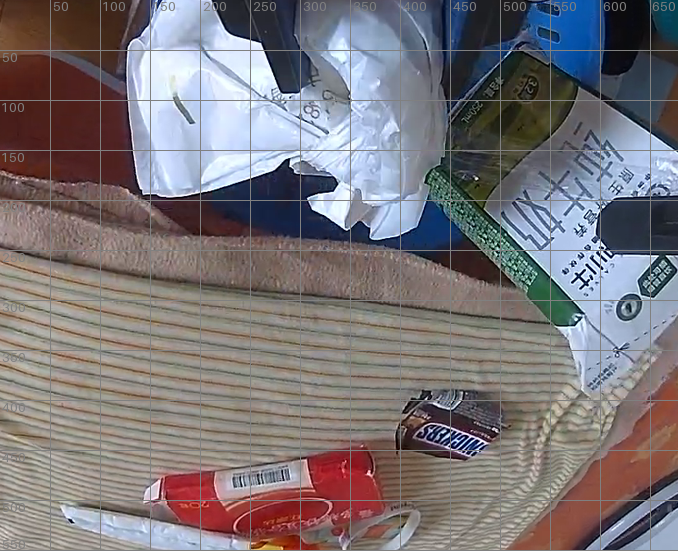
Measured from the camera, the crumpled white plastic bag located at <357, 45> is 10 cm away.
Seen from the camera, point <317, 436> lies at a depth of 30 cm.
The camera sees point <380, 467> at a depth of 33 cm.
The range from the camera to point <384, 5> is 9 cm.
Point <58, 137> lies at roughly 23 cm from the camera.
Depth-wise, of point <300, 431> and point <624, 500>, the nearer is point <300, 431>.
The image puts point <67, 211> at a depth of 19 cm.
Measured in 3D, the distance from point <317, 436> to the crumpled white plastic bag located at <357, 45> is 25 cm.
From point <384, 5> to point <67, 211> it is 16 cm.
